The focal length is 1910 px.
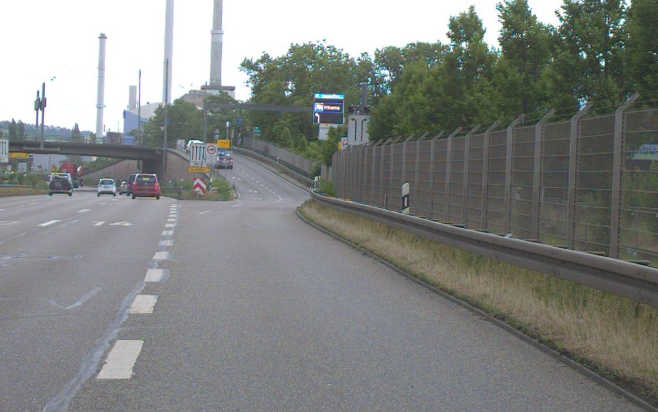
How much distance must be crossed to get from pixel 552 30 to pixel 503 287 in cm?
2208

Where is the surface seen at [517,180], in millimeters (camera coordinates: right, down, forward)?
(2834, -379, 28712)

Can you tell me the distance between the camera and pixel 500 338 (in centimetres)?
1754

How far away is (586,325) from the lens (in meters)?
17.0

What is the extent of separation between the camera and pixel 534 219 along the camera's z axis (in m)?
27.2

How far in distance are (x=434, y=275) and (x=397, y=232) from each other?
12335 millimetres

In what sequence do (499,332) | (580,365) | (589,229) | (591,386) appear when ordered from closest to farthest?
(591,386)
(580,365)
(499,332)
(589,229)

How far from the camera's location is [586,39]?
36055mm

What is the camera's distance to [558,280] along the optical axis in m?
20.4

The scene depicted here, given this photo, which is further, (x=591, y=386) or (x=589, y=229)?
(x=589, y=229)

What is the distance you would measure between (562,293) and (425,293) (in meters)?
5.08

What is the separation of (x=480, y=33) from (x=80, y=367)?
126ft

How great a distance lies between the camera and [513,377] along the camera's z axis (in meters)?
14.2

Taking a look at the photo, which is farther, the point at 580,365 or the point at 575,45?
the point at 575,45

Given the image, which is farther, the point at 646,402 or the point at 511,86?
the point at 511,86

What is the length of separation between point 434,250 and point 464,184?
3137mm

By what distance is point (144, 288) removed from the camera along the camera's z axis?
24.5 metres

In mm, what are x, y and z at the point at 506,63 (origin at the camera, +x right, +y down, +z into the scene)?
(4786, -3808, 51492)

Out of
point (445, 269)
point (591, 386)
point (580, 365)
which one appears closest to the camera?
point (591, 386)

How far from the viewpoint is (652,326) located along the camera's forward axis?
15562 millimetres

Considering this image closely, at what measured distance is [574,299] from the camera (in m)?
18.9

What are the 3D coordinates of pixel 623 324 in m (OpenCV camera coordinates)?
(2.50, 1.00, 16.19)

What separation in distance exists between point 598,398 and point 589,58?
23.4 metres
